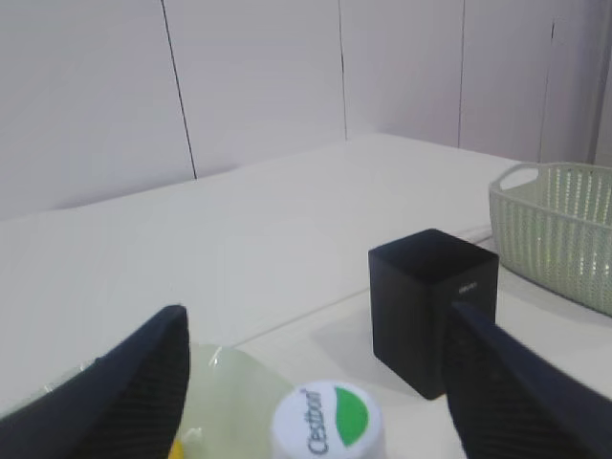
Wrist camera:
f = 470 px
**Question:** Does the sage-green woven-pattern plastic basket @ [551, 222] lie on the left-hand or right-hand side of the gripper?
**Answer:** right

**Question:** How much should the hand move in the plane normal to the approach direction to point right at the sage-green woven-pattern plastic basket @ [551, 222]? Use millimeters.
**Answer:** 228 right, 96 down

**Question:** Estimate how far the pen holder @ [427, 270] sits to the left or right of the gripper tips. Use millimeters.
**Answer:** 88 right

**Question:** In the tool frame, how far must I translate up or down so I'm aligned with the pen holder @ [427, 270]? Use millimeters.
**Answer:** 94 down

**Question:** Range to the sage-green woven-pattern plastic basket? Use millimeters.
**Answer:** 450

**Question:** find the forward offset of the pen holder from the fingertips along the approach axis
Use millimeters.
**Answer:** 215

